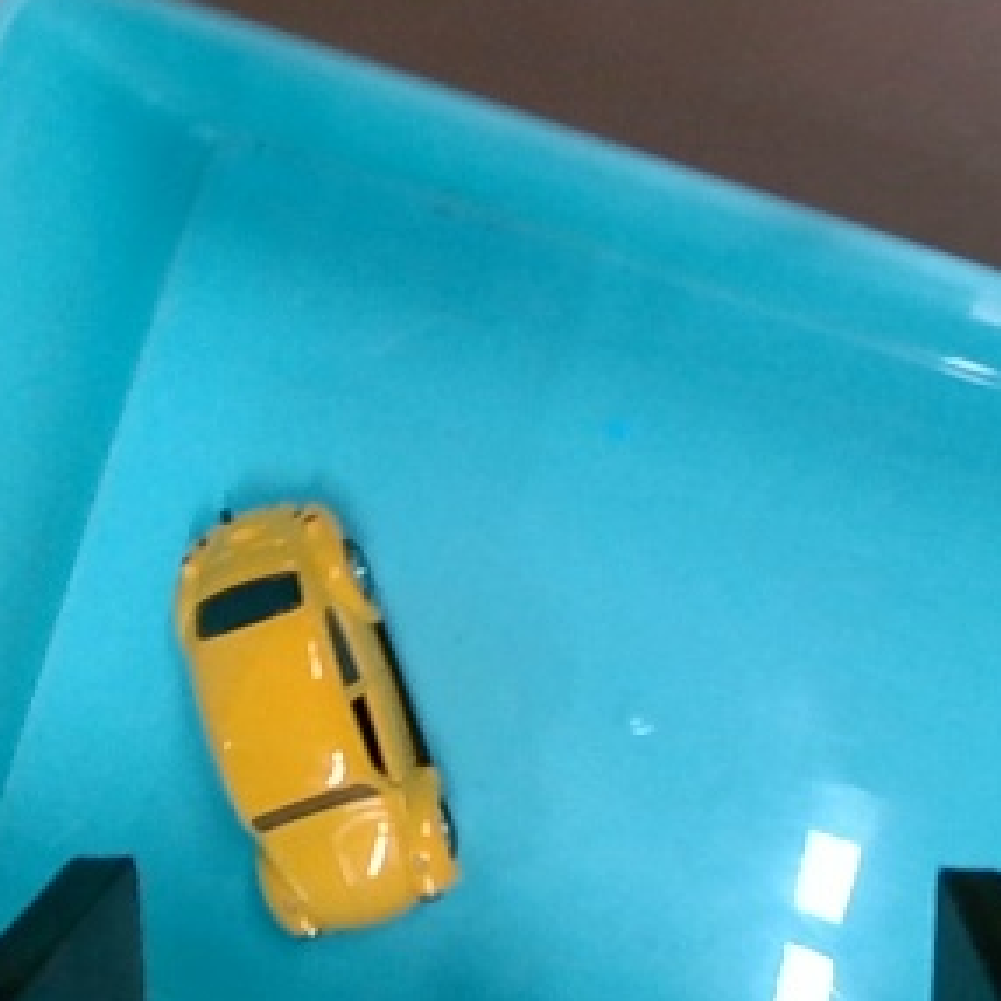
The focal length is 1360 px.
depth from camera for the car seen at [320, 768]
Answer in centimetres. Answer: 31.3
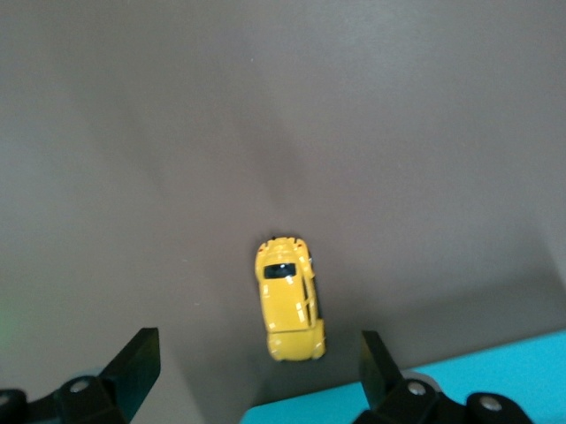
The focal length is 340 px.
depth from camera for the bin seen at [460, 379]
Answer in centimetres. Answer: 24.6
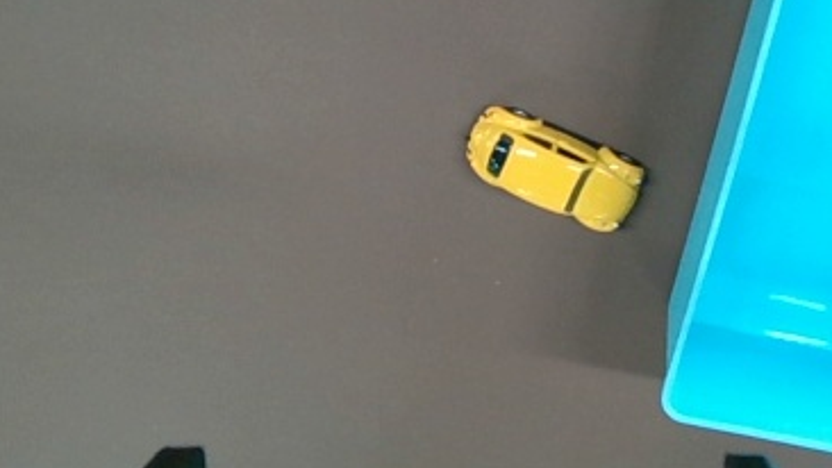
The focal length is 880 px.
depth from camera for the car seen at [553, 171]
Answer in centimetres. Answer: 50.8
